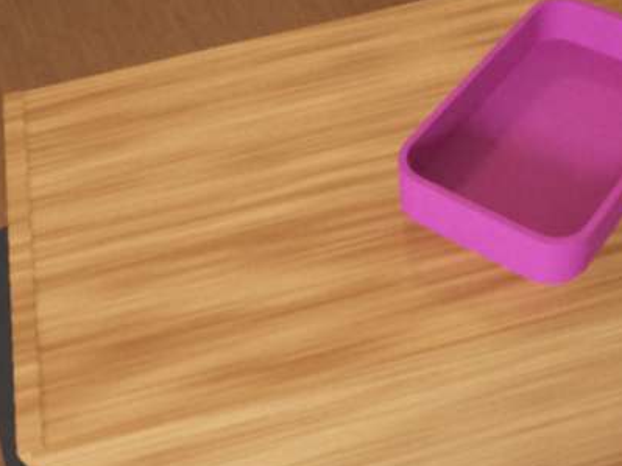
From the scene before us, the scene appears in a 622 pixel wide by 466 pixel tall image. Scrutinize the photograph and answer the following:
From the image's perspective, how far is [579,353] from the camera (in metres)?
0.338

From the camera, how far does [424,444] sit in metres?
0.367

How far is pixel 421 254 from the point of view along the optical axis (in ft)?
1.118

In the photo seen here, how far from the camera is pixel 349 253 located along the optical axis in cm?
34.5

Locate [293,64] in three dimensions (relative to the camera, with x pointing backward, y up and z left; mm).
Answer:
(-419, 77, 8)

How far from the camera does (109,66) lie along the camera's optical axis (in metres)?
2.171

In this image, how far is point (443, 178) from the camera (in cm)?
36.0

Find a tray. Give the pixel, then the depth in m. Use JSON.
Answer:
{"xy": [552, 136], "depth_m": 0.367}

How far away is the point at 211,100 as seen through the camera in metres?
0.410

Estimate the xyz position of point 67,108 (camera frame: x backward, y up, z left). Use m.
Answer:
(-0.417, 0.056, 0.109)

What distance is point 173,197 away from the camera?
375 mm
